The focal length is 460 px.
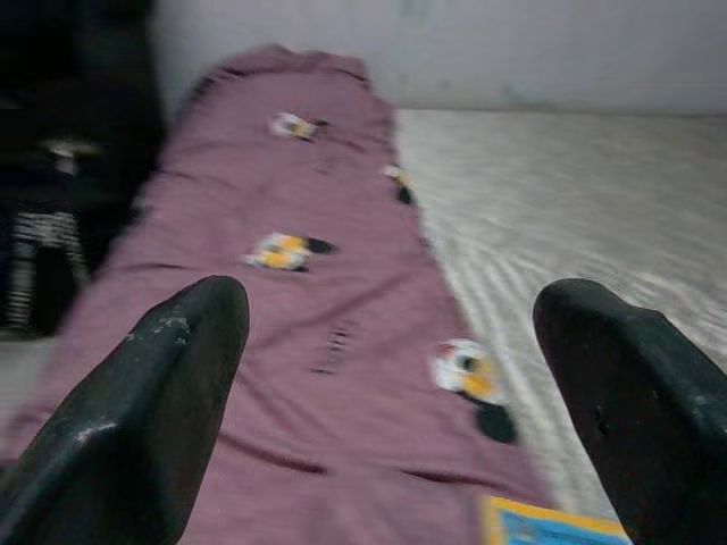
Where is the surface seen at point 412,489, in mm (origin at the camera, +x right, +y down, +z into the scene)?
(39, 178, 372)

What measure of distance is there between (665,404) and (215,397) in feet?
0.235

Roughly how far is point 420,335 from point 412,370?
0.056 m

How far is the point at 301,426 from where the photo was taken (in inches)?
17.36

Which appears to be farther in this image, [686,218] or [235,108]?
[235,108]

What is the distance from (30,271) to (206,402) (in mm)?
1118

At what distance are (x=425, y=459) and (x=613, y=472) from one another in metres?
0.363

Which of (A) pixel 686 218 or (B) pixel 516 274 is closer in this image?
(B) pixel 516 274

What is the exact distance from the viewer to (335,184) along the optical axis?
0.848 m

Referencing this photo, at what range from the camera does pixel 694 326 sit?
0.620 m

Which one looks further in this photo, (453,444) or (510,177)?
(510,177)

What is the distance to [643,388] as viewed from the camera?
65 millimetres

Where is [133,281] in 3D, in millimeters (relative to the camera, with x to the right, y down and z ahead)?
(-314, 14, 625)

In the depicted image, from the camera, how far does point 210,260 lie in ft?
2.181

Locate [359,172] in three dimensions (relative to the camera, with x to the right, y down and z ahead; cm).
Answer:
(-1.1, -18.9, 88.5)

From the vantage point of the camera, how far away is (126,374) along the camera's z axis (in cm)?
6.2

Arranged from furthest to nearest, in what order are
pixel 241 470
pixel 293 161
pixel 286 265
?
pixel 293 161 > pixel 286 265 > pixel 241 470

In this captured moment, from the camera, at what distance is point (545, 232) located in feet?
2.626

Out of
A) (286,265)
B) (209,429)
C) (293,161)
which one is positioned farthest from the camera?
(293,161)

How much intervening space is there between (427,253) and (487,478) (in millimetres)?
356

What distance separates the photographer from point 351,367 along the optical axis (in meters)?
0.506

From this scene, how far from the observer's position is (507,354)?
0.563 m

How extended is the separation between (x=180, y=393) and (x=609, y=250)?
82.3cm
